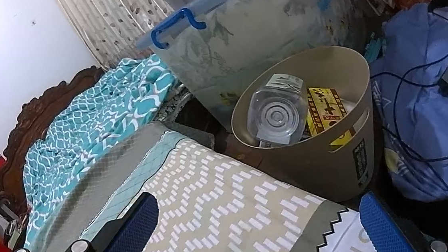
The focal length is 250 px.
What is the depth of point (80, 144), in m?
1.177
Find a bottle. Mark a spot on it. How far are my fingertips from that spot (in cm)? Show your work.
Where the fingertips would meet: at (260, 197), depth: about 12.9 cm
Bottle: at (277, 112), depth: about 25.7 cm
Ahead = object depth - fingertip depth = 25.7 - 12.9 = 12.8 cm
Right of the fingertips: about 1.9 cm
Down from the fingertips: about -5.4 cm
Straight-line distance = sqrt(ahead^2 + right^2 + down^2) = sqrt(12.8^2 + 1.9^2 + (-5.4)^2) = 14.0 cm
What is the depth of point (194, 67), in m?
0.552
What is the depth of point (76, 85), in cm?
192.6
